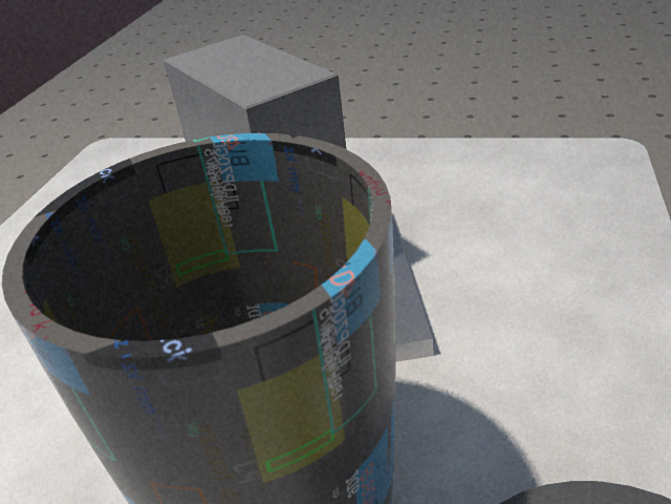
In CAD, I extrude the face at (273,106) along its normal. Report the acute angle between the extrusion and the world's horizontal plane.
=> 0 degrees
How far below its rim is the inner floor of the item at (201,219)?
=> 0.124 metres
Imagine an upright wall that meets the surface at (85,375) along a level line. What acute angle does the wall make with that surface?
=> 1 degree
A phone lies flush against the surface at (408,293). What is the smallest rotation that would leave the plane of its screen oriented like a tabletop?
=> 0 degrees
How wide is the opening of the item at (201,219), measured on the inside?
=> 0.094 metres
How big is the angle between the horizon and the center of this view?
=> 36 degrees
